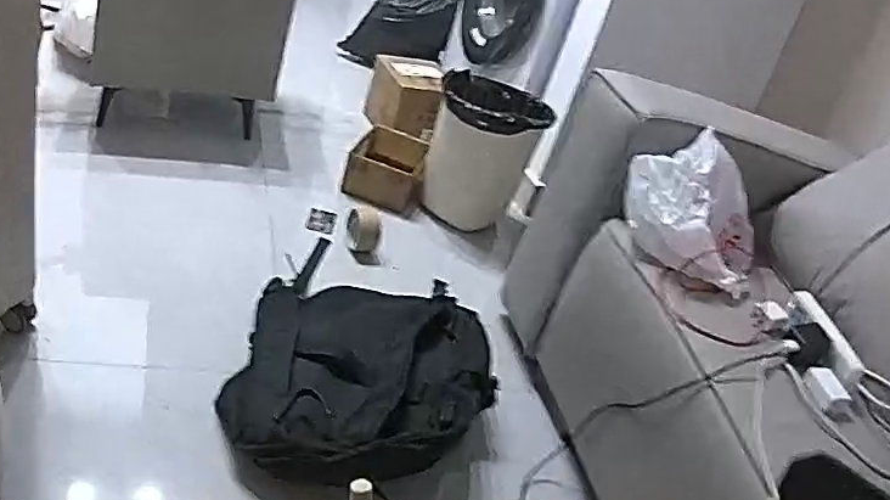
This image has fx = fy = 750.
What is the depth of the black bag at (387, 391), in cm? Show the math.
Real size: about 35.5 cm
Edge pixels: (249, 332), (470, 427)
Apparent size = sqrt((470 - 249)^2 + (427 - 332)^2) = 241 px
Depth = focal length * real size / apparent size = 750 * 35.5 / 241 = 110.5 cm
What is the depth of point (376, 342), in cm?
112.0
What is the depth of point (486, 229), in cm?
162.2
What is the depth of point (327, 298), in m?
1.216
